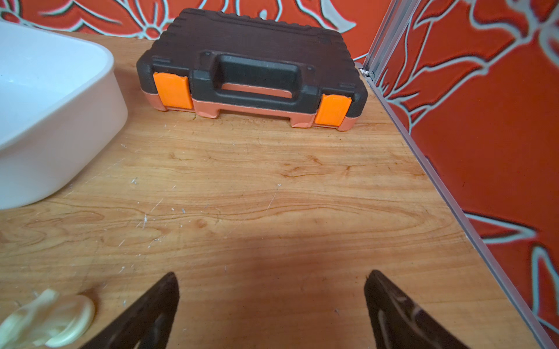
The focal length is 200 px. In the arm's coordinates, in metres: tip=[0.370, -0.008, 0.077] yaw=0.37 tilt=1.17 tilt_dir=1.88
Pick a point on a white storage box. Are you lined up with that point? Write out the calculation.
White storage box: pixel (63, 107)
Spot straight below the gripper: (262, 304)
Error right in the picture ≈ -0.164 m
Error up in the picture ≈ 0.106 m
Picture right, in the arm's axes = (cos(yaw), sin(yaw)) = (cos(0.37), sin(0.37)) = (0.932, 0.362)
Picture up, in the arm's axes = (-sin(yaw), cos(yaw)) = (-0.362, 0.932)
Move = error right × picture right + error up × picture up = -0.164 × (0.932, 0.362) + 0.106 × (-0.362, 0.932) = (-0.191, 0.039) m
New position = tip + move = (0.370, -0.008) + (-0.191, 0.039) = (0.179, 0.031) m
Length of the move = √((-0.191)² + 0.039²) = 0.195 m
Lined up (within 0.02 m)? 0.195 ≥ 0.02, so no
